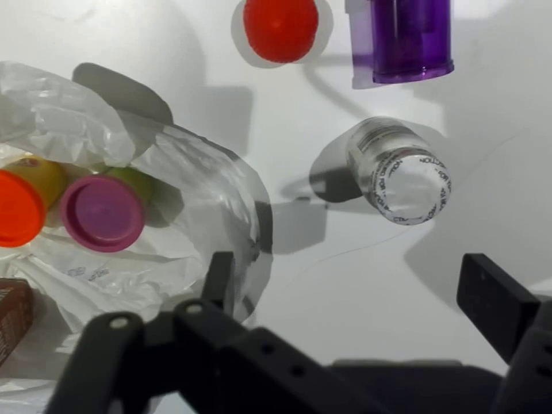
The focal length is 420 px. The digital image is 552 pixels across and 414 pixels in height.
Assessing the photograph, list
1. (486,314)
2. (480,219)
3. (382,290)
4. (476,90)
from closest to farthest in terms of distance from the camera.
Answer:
(486,314), (476,90), (480,219), (382,290)

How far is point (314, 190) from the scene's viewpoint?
309 mm

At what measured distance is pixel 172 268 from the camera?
32.8 cm

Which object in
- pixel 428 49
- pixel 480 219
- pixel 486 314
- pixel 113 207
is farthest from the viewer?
pixel 480 219

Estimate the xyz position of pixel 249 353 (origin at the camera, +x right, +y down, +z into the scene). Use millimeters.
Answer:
(-6, 31, 89)

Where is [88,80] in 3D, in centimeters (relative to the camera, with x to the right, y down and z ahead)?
(-12.4, -8.4, 27.8)

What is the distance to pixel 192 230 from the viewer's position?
0.966 ft

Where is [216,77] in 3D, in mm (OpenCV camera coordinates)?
(-39, -85, 277)

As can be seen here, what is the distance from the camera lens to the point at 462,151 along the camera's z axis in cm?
29.8

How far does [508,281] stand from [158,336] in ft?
0.350

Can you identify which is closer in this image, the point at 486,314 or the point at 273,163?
the point at 486,314

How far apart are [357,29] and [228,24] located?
3.19 inches

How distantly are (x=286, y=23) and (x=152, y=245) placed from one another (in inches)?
7.55

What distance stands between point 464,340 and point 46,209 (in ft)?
1.123

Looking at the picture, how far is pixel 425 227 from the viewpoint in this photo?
12.65 inches

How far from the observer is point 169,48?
0.270m

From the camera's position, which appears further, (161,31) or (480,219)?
(480,219)

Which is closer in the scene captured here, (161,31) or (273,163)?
(161,31)

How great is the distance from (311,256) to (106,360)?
9.73 inches

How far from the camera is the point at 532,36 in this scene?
26.8cm

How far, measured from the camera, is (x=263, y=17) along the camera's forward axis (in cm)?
22.6

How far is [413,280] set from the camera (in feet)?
1.117

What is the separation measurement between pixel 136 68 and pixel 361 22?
0.147m
